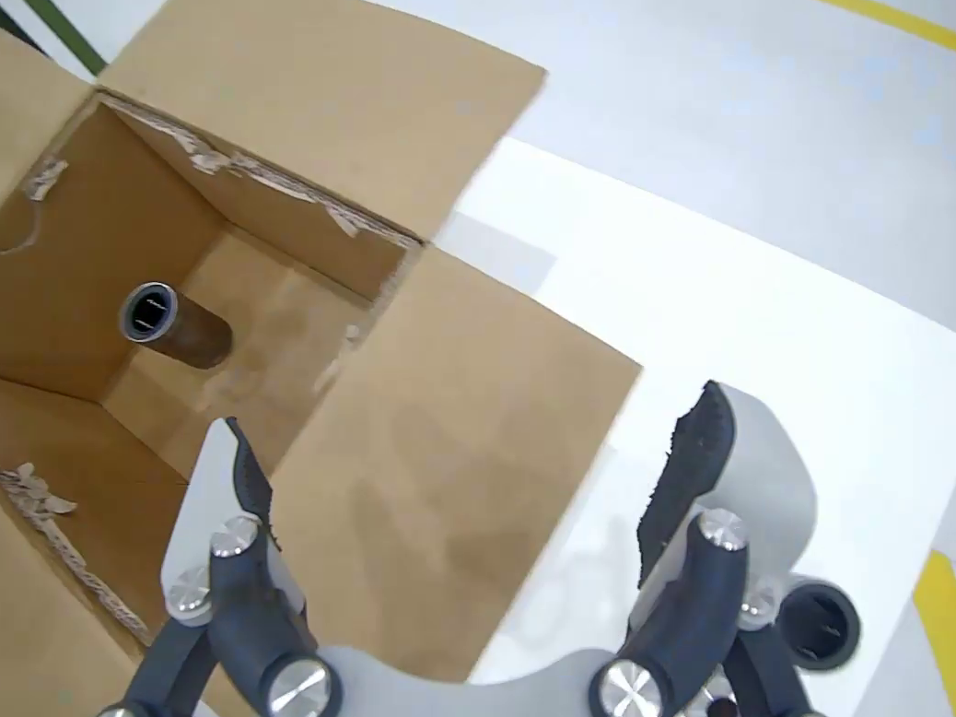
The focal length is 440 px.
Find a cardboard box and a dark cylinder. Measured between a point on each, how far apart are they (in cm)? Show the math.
Cardboard box: pixel (273, 155), depth ≈ 24.1 cm
Dark cylinder: pixel (157, 317), depth ≈ 35.8 cm
Offset in the image plane ≈ 16.8 cm
Depth offset = 35.8 - 24.1 = 11.7 cm
Straight-line distance = √(offset in the image plane² + depth offset²) = √(16.8² + 11.7²) = 20.5 cm
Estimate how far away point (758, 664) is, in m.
0.073
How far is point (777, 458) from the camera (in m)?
0.084
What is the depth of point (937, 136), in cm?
99.0
